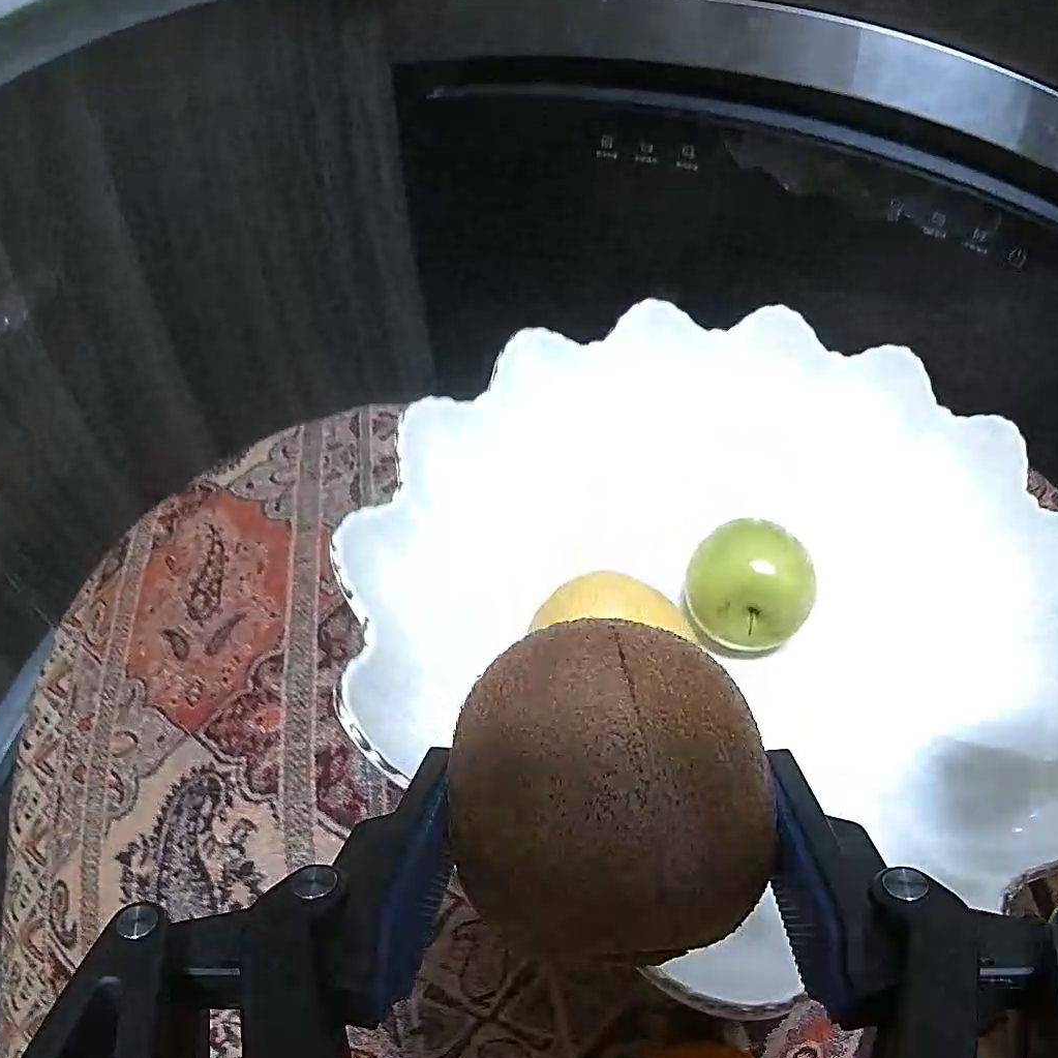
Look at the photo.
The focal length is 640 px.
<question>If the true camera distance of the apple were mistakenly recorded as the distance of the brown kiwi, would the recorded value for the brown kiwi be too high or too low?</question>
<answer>too high</answer>
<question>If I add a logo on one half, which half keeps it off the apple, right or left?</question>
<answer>left</answer>
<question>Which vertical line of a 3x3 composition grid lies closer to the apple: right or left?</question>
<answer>right</answer>
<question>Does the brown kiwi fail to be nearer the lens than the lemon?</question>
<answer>no</answer>
